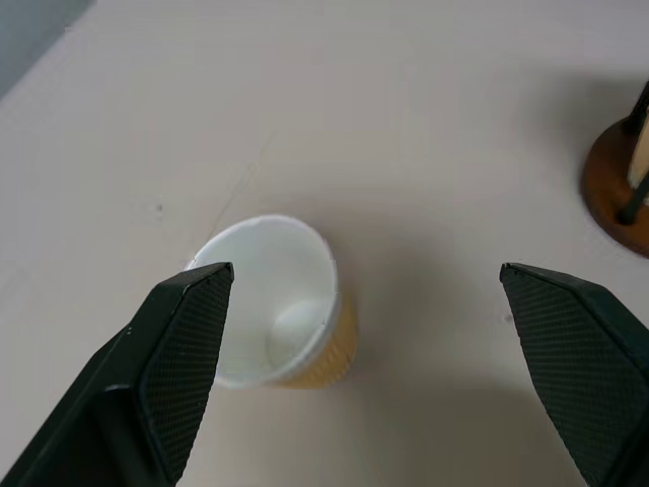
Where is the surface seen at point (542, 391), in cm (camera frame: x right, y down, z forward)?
(4.8, 3.2, 8.7)

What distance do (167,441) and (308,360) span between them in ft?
0.328

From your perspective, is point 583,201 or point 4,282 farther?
point 4,282

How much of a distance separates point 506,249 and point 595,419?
18.0 centimetres

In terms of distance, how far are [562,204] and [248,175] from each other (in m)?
0.224

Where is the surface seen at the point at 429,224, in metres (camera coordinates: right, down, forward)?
(0.067, -0.013, 0.256)

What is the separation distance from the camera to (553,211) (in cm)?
23.9

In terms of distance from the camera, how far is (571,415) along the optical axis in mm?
75

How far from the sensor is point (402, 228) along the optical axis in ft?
0.855

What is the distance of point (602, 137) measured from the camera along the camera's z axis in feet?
0.787

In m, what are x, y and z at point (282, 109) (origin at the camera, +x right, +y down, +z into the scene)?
(-0.037, -0.119, 0.349)

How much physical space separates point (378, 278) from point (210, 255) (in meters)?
0.107

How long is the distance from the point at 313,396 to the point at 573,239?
17.3 centimetres

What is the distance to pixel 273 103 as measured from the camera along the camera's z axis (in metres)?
0.356

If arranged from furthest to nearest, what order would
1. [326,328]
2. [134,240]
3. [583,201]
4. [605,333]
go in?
[134,240] → [583,201] → [326,328] → [605,333]

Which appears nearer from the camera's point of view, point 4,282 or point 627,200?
point 627,200

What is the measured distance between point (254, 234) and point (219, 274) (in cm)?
10.0

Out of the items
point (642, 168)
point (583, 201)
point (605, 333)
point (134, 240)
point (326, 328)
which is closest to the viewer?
point (605, 333)

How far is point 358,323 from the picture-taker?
0.238 meters

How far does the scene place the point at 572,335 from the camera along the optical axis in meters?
0.074

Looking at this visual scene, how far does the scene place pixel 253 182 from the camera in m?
0.320

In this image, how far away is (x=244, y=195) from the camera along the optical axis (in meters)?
0.316

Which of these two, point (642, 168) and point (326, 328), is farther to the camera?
point (642, 168)
